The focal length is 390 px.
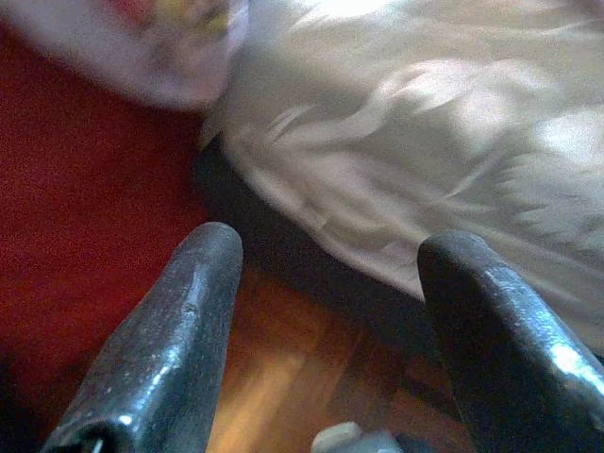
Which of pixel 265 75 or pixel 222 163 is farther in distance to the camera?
pixel 222 163

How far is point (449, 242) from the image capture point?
3.56 inches

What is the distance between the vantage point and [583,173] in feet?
0.691

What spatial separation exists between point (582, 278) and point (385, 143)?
0.159m

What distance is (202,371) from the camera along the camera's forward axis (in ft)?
0.211

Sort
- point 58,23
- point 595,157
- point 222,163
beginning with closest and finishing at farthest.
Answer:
point 595,157 < point 58,23 < point 222,163

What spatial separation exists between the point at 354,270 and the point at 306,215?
0.260 ft

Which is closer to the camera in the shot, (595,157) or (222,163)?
(595,157)

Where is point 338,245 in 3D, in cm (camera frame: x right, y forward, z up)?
(3.3, 37.3, -1.9)

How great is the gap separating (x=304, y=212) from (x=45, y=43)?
0.827ft

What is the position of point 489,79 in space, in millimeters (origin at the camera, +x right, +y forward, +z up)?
(110, 225, 87)

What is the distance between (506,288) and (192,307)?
0.180 ft

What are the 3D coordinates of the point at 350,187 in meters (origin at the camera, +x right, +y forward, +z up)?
(0.038, 0.312, 0.032)

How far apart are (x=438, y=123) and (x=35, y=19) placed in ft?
0.977

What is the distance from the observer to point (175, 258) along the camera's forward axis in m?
0.078

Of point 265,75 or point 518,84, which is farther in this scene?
point 265,75

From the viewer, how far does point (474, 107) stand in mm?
227

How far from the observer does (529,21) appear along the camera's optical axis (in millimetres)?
225

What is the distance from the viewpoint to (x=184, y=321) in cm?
6.1

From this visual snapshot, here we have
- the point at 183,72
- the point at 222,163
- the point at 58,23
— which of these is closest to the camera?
the point at 58,23

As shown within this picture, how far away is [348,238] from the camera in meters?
0.356

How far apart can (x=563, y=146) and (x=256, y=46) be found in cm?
20.9

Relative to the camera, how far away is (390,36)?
0.244 meters
